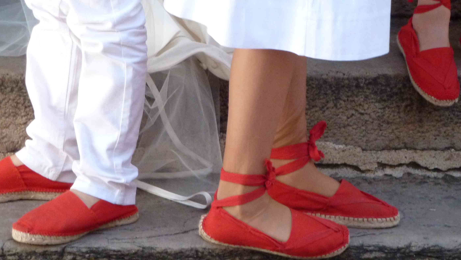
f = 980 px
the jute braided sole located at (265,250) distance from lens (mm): 1581
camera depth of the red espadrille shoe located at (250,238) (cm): 156.6
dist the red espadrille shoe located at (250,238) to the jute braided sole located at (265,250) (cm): 3.6
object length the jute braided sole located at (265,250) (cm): 23.8
